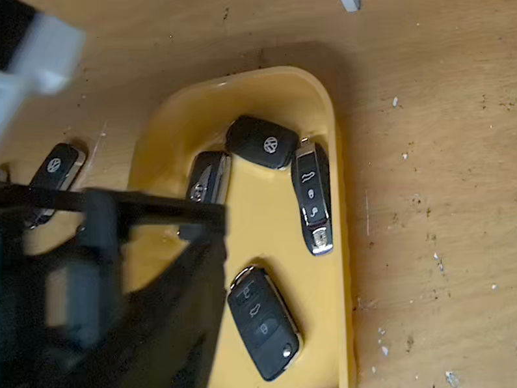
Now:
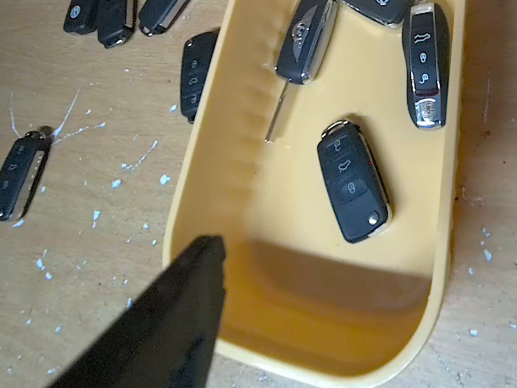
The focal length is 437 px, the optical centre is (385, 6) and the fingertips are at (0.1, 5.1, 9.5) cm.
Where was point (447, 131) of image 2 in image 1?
[337, 252]
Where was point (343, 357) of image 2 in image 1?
out of view
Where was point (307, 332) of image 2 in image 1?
out of view
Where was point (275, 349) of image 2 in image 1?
out of view
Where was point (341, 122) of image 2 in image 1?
[247, 268]
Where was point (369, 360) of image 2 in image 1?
out of view
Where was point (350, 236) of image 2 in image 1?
[268, 375]
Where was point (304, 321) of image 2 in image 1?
out of view
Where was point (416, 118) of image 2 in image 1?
[312, 247]
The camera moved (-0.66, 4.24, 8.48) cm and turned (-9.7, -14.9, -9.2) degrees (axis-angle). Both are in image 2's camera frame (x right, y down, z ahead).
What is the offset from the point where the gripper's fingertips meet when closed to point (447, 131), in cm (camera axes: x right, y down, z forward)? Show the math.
Same point in image 1: (337, 252)
Lens distortion: small, but non-square pixels can throw off triangulation
Estimated depth ≈ 21.9 cm
Right of the camera ≈ 3.1 cm
Down from the camera ≈ 5.8 cm
From the fingertips = (right, down, depth) − fingertips = (3.1, 5.8, 21.9) − (0.1, 5.1, 9.5) = (3.0, 0.7, 12.4) cm
Would closing now pinch that exact spot? no
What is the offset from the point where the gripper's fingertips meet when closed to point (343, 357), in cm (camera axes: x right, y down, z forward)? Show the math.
Same point in image 1: out of view, so can't triangulate
Estimated depth ≈ 21.4 cm
Right of the camera ≈ -2.1 cm
Down from the camera ≈ 16.0 cm
From the fingertips = (right, down, depth) − fingertips = (-2.1, 16.0, 21.4) − (0.1, 5.1, 9.5) = (-2.2, 10.9, 11.9) cm
Would closing now pinch that exact spot? no
